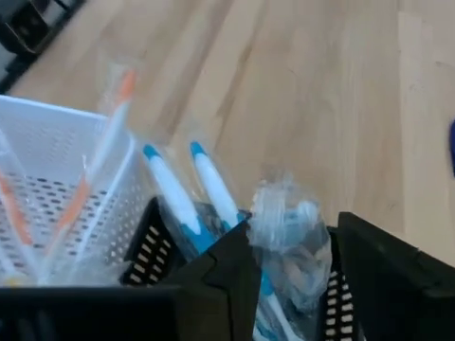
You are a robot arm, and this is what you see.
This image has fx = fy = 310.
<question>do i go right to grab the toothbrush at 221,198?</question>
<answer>nope</answer>
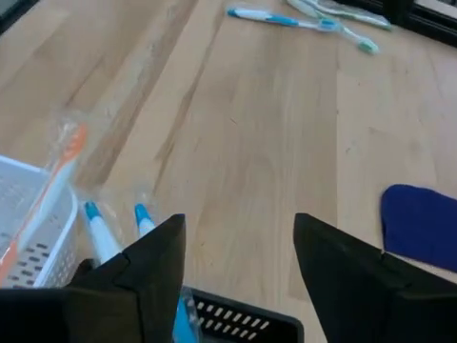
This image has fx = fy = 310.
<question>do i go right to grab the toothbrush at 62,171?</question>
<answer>nope</answer>
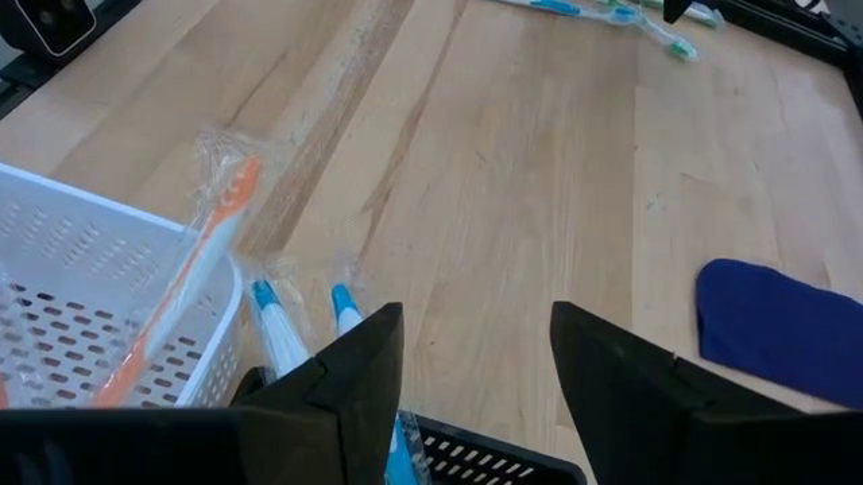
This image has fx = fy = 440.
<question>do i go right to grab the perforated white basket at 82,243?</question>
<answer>nope</answer>
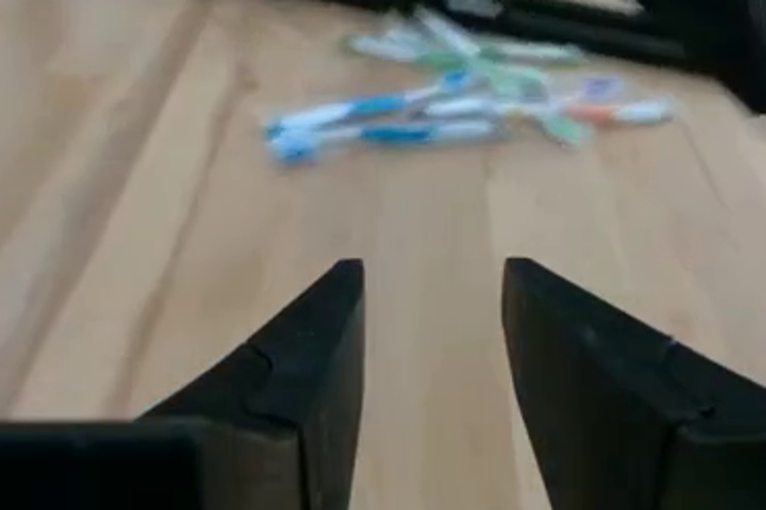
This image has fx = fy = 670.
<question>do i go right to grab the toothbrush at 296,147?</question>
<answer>nope</answer>
